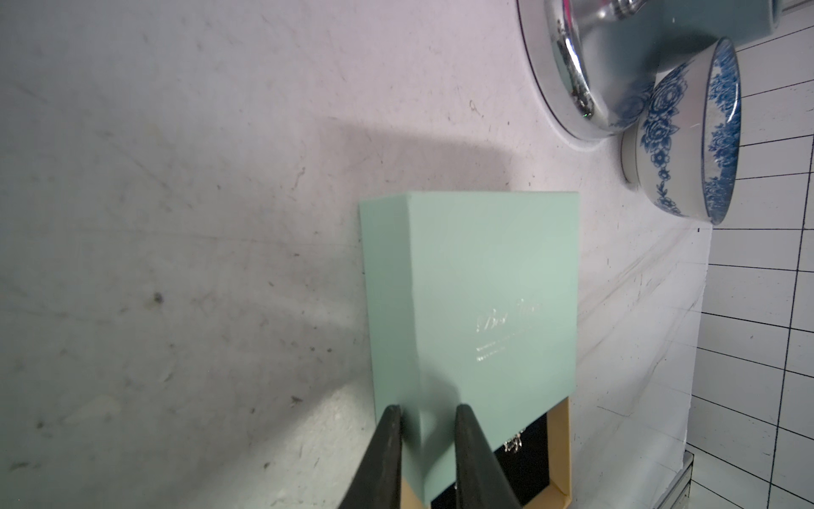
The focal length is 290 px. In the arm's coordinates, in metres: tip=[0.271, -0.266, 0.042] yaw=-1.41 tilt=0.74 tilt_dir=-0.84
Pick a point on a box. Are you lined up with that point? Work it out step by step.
Box: pixel (470, 258)
Spot straight below the gripper: (412, 414)
Gap right in the picture: about 0.015 m
Gap up in the picture: about 0.049 m
Picture right, in the arm's axes = (cos(yaw), sin(yaw)) = (cos(-1.41), sin(-1.41)) = (0.160, -0.987)
Picture up, in the arm's axes = (-sin(yaw), cos(yaw)) = (0.987, 0.160)
Move = gap right * picture right + gap up * picture up = 0.015 * (0.160, -0.987) + 0.049 * (0.987, 0.160) = (0.051, -0.007) m
Target = tip + move = (0.271, -0.266) + (0.051, -0.007) = (0.322, -0.273) m
Distance to move = sqrt(0.051^2 + (-0.007)^2) = 0.051 m
Lined up (within 0.02 m)? 0.051 >= 0.02, so no
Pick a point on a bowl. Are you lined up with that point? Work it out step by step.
Bowl: pixel (679, 147)
Spot straight below the gripper: (412, 414)
Gap right in the picture: about 0.199 m
Gap up in the picture: about 0.104 m
Picture right, in the arm's axes = (cos(yaw), sin(yaw)) = (cos(-1.41), sin(-1.41)) = (0.160, -0.987)
Picture up, in the arm's axes = (-sin(yaw), cos(yaw)) = (0.987, 0.160)
Move = gap right * picture right + gap up * picture up = 0.199 * (0.160, -0.987) + 0.104 * (0.987, 0.160) = (0.134, -0.180) m
Target = tip + move = (0.271, -0.266) + (0.134, -0.180) = (0.405, -0.446) m
Distance to move = sqrt(0.134^2 + (-0.180)^2) = 0.224 m
Lined up (within 0.02 m)? 0.224 >= 0.02, so no
